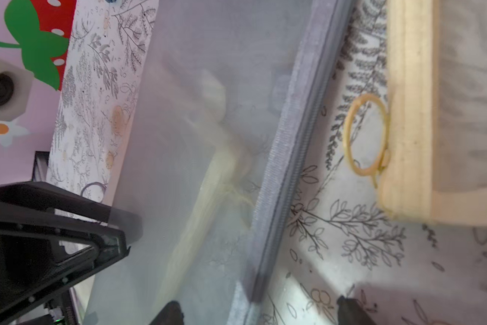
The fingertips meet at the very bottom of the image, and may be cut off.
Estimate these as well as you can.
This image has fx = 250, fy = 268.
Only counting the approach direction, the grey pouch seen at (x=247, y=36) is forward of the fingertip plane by 82 millimeters.
